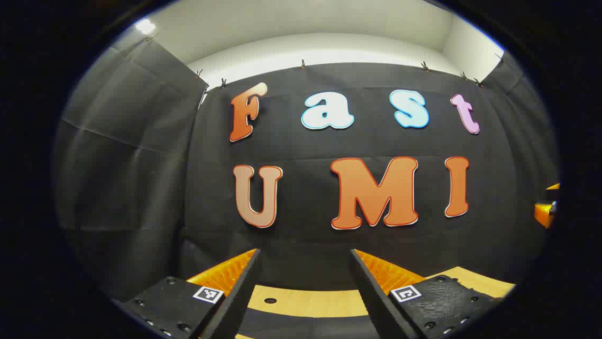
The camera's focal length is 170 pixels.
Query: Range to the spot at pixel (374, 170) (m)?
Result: Its depth is about 0.661 m.
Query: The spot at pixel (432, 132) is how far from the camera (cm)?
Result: Somewhere near 62.6 cm.
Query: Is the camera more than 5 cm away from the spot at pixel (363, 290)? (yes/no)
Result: Yes.
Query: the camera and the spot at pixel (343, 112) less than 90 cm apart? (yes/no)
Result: Yes.
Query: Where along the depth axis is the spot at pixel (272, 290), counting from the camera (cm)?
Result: 65.4 cm, roughly.
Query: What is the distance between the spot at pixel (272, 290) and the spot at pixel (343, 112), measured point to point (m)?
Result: 1.067 m or so.
